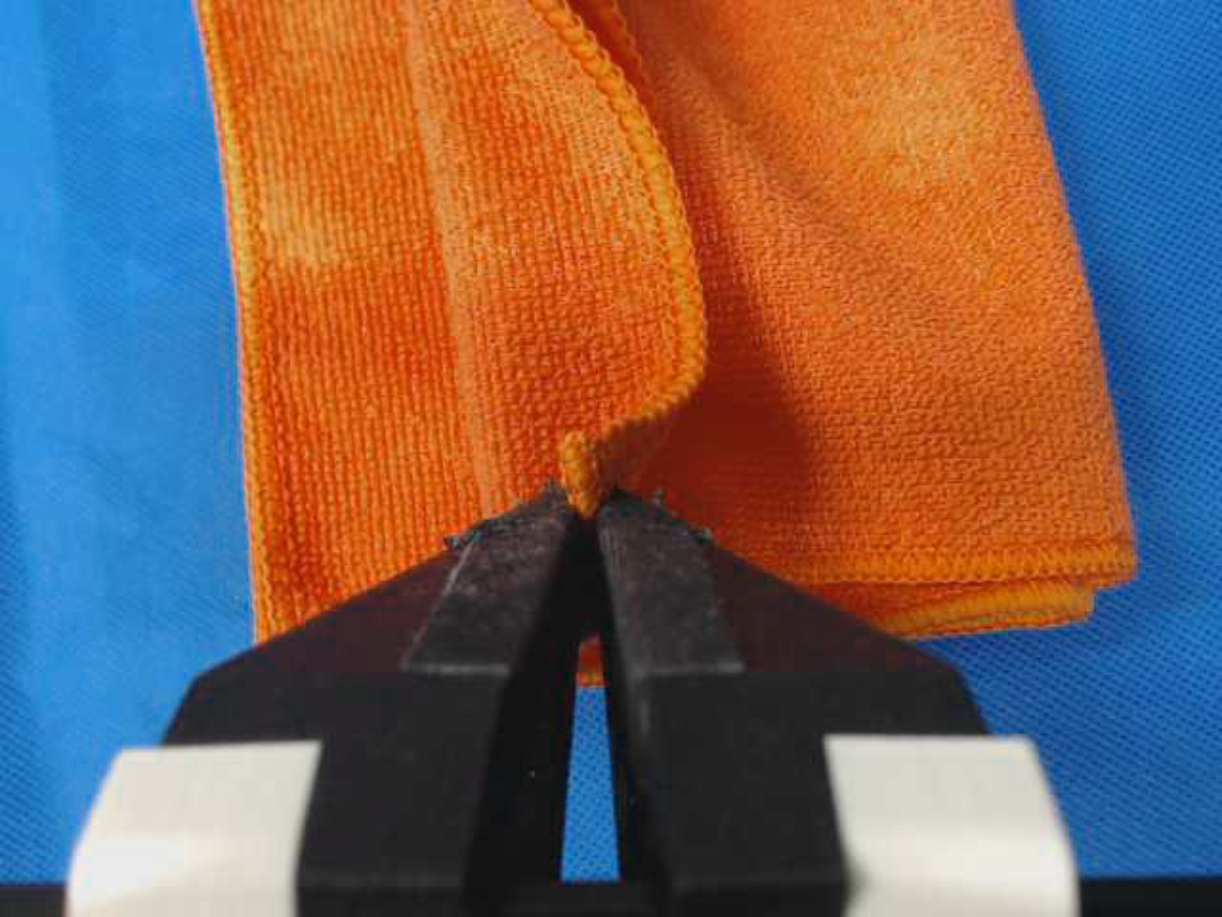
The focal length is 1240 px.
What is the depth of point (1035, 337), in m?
0.193
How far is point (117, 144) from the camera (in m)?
0.249
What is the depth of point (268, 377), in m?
0.198
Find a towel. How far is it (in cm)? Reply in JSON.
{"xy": [736, 256], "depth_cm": 19.6}
